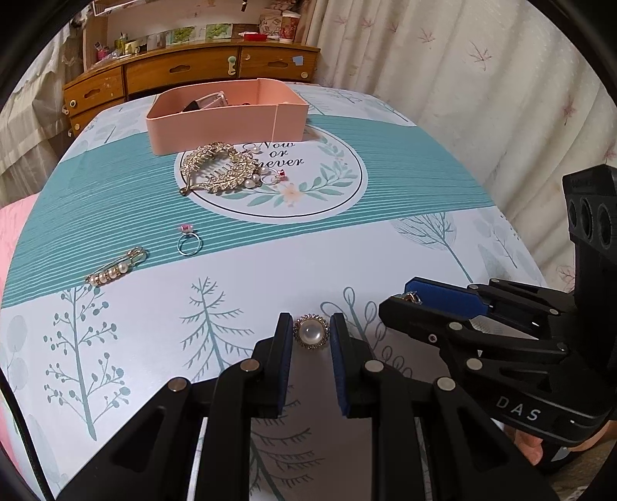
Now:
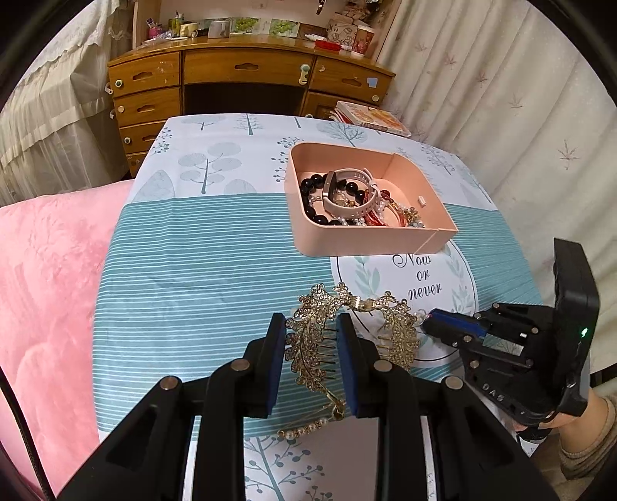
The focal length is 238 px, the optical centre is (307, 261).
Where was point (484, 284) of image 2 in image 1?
[379, 165]
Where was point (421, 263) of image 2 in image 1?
[279, 147]
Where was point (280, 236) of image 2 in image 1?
[144, 150]
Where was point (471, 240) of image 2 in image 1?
[366, 137]
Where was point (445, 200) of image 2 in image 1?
[333, 113]
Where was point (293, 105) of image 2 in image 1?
hidden
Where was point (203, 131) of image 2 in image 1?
[119, 112]
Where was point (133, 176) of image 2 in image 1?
hidden
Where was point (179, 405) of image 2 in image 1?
on the gripper
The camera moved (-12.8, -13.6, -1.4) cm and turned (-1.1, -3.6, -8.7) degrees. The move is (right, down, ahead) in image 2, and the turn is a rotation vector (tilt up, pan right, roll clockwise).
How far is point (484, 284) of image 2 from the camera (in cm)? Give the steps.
In image 1: (379, 165)
Lens distortion: too large to triangulate
Estimated depth ≈ 26.5 cm
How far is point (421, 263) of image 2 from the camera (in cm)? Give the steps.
In image 1: (279, 147)
Lens distortion: too large to triangulate
Estimated depth ≈ 25.2 cm
